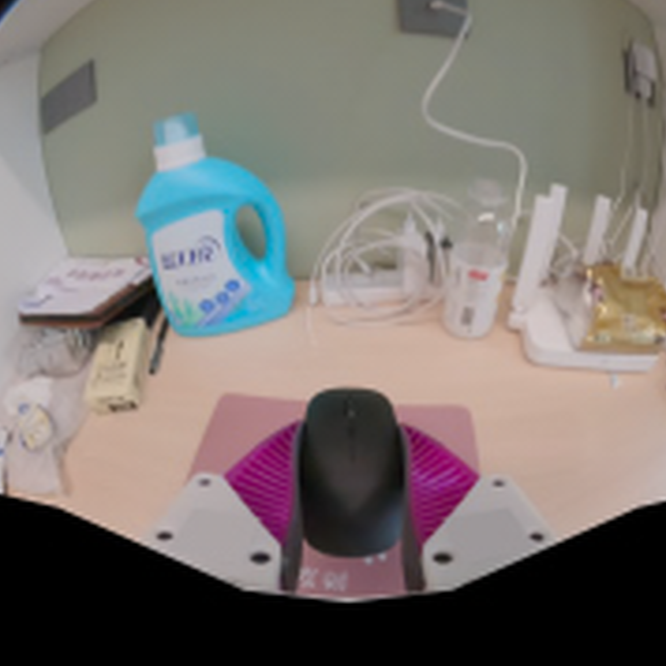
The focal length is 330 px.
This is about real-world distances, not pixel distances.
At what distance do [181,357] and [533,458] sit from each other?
16.53 inches

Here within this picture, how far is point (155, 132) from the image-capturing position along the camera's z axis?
10.46 inches

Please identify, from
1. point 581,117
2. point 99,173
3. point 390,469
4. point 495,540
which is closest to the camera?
point 495,540

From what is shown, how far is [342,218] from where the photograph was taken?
17.17 inches

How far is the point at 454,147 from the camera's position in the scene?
0.35 m

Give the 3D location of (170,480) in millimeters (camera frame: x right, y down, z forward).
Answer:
(-158, 146, 264)

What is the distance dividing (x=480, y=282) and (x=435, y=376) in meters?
0.11

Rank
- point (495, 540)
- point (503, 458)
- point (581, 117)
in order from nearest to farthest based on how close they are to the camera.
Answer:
point (495, 540), point (503, 458), point (581, 117)

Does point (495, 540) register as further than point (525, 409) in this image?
No

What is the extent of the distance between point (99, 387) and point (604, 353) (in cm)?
60.1

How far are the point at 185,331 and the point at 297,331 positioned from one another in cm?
15.4

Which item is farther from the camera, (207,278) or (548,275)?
(548,275)

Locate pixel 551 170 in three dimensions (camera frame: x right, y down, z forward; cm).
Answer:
(31.3, -22.7, 34.6)

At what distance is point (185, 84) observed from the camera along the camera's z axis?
1.015 ft

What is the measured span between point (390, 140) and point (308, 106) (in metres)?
0.11

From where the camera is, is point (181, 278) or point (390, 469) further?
point (181, 278)

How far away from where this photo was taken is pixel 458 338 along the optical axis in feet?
1.26

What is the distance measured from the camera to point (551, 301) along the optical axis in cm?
36.1

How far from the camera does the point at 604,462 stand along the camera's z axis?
22.1cm

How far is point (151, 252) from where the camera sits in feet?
1.11

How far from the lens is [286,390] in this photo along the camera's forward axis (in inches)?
13.61

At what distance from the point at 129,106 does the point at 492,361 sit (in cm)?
61.7

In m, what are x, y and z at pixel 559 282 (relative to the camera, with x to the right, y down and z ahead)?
(0.290, -0.059, 0.344)
